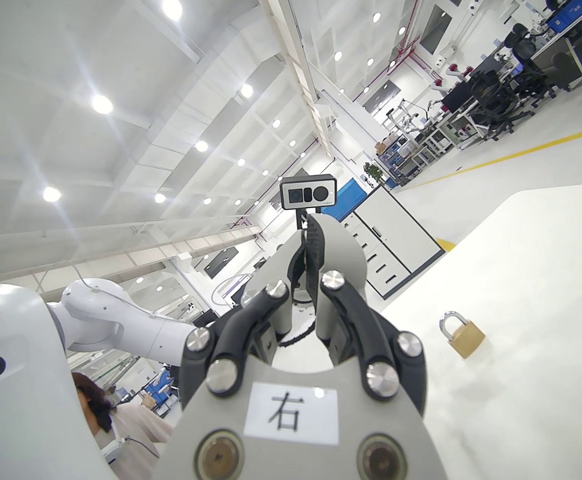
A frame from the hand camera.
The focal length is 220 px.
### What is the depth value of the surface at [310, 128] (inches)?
~273.3 inches

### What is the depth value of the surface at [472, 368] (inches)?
~10.6 inches

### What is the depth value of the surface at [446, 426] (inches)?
~9.3 inches

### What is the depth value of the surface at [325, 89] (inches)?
~212.0 inches

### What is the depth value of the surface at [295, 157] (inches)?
~283.5 inches

